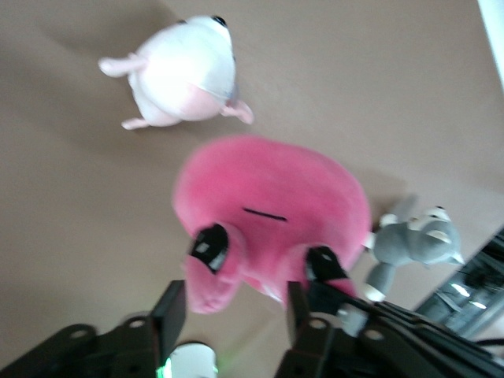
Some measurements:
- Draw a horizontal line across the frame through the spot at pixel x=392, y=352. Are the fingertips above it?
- yes
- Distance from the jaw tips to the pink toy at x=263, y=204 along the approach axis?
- 0.071 m
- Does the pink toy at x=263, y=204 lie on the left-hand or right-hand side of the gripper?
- right
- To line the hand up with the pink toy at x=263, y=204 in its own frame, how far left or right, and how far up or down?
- right: 0.017 m / up: 0.047 m
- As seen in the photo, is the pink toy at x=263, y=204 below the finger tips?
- no
